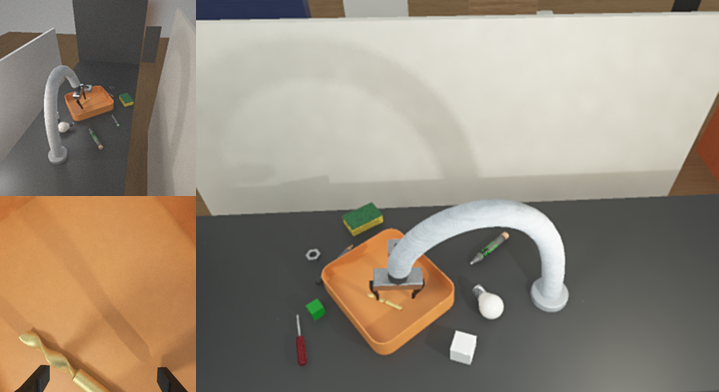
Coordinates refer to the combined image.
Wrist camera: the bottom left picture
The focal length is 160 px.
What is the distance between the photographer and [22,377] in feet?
0.449

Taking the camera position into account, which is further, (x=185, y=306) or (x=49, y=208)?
(x=49, y=208)

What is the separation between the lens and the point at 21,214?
6.06 inches

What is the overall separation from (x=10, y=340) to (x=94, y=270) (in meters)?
0.096

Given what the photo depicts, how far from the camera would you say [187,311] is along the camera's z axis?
0.120 metres

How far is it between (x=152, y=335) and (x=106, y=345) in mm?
38

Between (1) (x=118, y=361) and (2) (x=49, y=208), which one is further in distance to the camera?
(2) (x=49, y=208)

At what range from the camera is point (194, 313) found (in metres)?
0.119

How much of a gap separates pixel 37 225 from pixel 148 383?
166 mm

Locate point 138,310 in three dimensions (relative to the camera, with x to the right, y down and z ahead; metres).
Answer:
(0.033, 0.014, 0.127)

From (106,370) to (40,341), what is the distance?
0.192ft

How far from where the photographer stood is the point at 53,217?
148 millimetres

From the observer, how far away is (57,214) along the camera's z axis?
5.81 inches

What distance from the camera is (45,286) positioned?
0.466 feet

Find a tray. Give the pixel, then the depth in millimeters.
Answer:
[105, 290], 133 millimeters

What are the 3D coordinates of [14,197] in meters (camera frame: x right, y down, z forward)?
(-0.074, -0.086, 0.143)

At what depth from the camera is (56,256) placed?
0.143m
